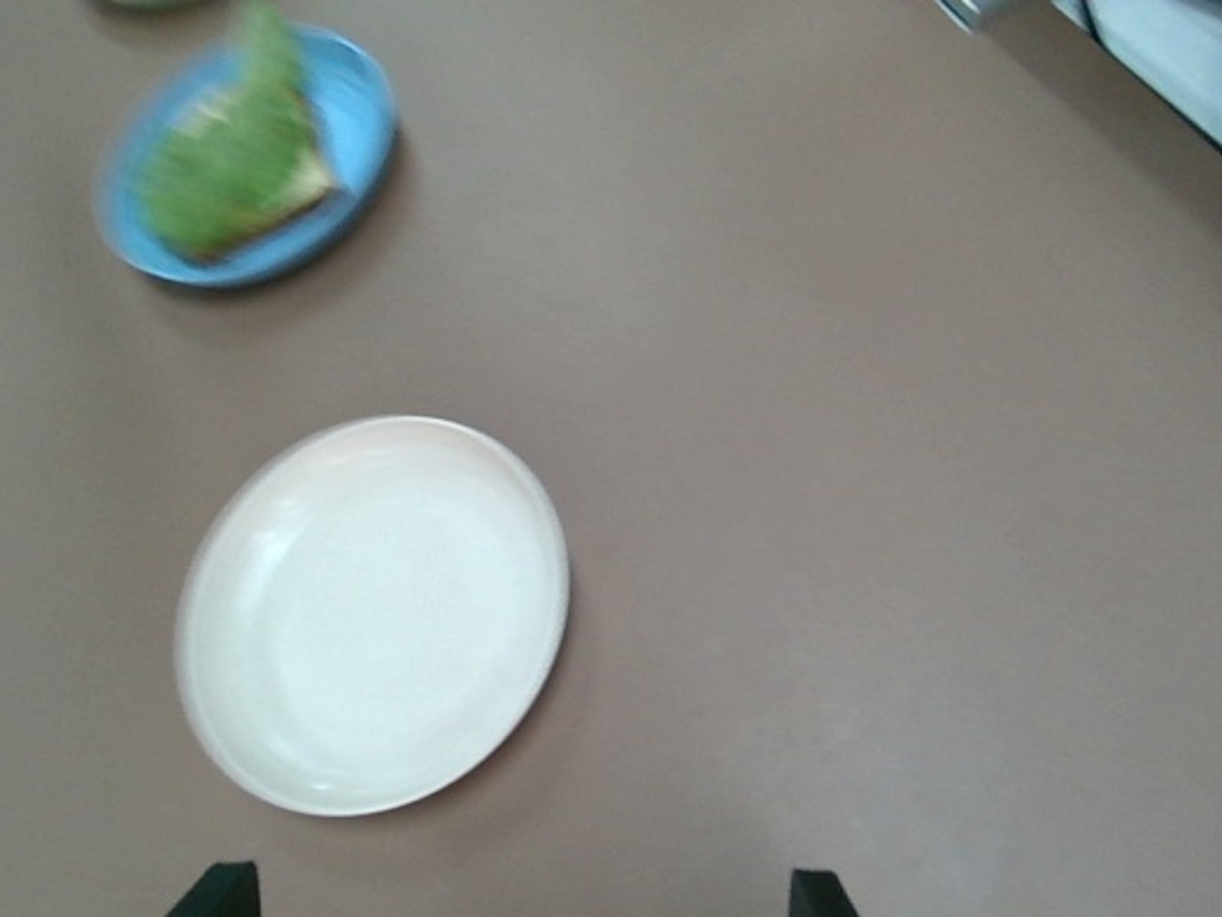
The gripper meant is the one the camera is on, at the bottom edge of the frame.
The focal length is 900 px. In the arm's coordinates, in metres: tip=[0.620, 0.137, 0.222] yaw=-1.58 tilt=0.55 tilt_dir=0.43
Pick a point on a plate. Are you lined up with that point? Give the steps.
Plate: at (371, 615)
Where the gripper would land: (702, 906)
Offset right in the picture ~ -0.157 m
Offset up in the picture ~ 0.138 m
Picture right, in the arm's axes = (cos(yaw), sin(yaw)) = (cos(-1.58), sin(-1.58)) = (-0.009, -1.000)
Picture up, in the arm's axes = (-sin(yaw), cos(yaw)) = (1.000, -0.009)
Move = offset right * picture right + offset up * picture up = -0.157 * (-0.009, -1.000) + 0.138 * (1.000, -0.009) = (0.139, 0.156) m
Target = tip + move = (0.620, 0.137) + (0.139, 0.156) = (0.759, 0.293) m
Distance to move = sqrt(0.139**2 + 0.156**2) = 0.209 m
Lined up (within 0.02 m)? 0.209 >= 0.02, so no
